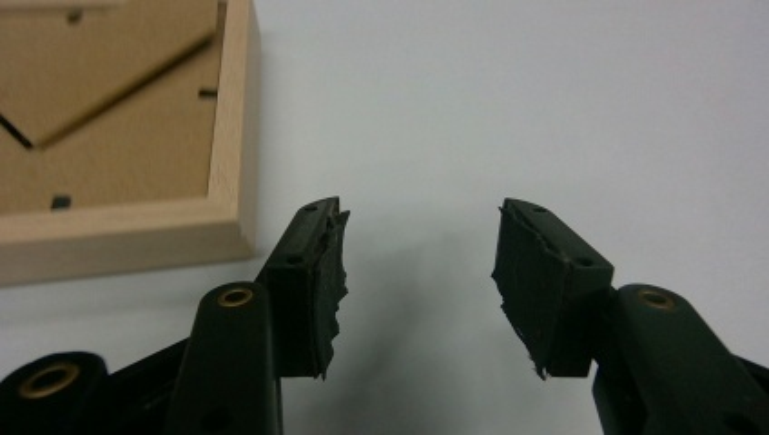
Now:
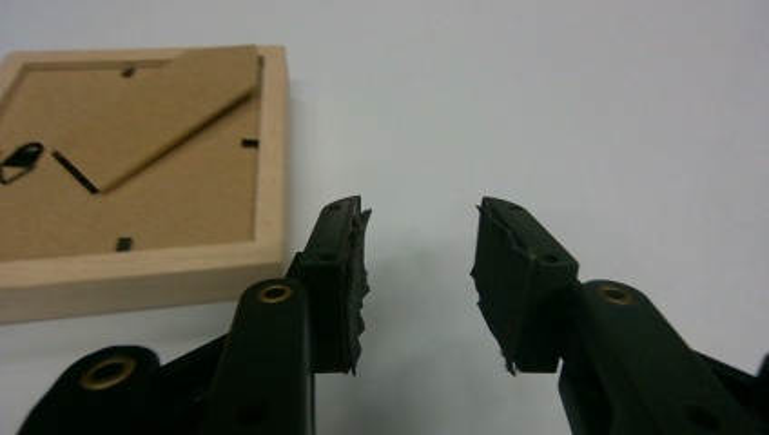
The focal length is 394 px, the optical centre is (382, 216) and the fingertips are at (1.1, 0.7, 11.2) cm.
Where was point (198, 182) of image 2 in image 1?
[148, 135]
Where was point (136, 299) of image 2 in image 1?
[79, 265]
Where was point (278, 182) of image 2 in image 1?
[237, 134]
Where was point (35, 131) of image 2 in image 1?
out of view
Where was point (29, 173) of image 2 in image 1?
out of view
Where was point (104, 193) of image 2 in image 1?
[40, 148]
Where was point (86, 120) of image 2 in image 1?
[21, 68]
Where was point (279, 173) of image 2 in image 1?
[238, 125]
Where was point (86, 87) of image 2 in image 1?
[25, 34]
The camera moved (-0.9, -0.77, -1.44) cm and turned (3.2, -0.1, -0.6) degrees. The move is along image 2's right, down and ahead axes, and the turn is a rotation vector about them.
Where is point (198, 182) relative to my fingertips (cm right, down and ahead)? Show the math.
In image 1: (148, 135)
Lens distortion: small
Without the rotation = (148, 135) rotated by (-3.2, 0.1, 0.6) degrees = (152, 155)
Parallax in x = 152 − 198 = -46 px
Pixels from centre = 152 − 382 = -230 px
Depth = (focal length × move right − pixels from centre × move ahead) / parallax = (394 × (-0.9) − (-230) × (-1.44)) / (-46) = (-354.6 − 331.2) / (-46) = -685.8 / (-46) = 14.9 cm
Right of the camera = (x − centre x) × depth / focal length = (198 − 382) × 14.9 / 394 = -7.0 cm
Down from the camera = (y − centre y) × depth / focal length = (182 − 216) × 14.9 / 394 = -1.3 cm
Offset = (right, down, depth) − fingertips = (-7.0, -1.3, 14.9) − (1.1, 0.7, 11.2) = (-8.1, -2.0, 3.7) cm
Between the fingers? no
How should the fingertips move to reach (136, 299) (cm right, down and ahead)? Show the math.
In image 1: (79, 265)
Lens distortion: small
Without the rotation = (79, 265) rotated by (-3.2, 0.1, 0.6) degrees = (77, 284)
Parallax in x = 77 − 136 = -59 px
Pixels from centre = 77 − 382 = -305 px
Depth = (focal length × move right − pixels from centre × move ahead) / parallax = (394 × (-0.9) − (-305) × (-1.44)) / (-59) = (-354.6 − 439.2) / (-59) = -793.8 / (-59) = 13.5 cm
Right of the camera = (x − centre x) × depth / focal length = (136 − 382) × 13.5 / 394 = -8.4 cm
Down from the camera = (y − centre y) × depth / focal length = (299 − 216) × 13.5 / 394 = 2.8 cm
Offset = (right, down, depth) − fingertips = (-8.4, 2.8, 13.5) − (1.1, 0.7, 11.2) = (-9.5, 2.1, 2.3) cm
Between the fingers? no
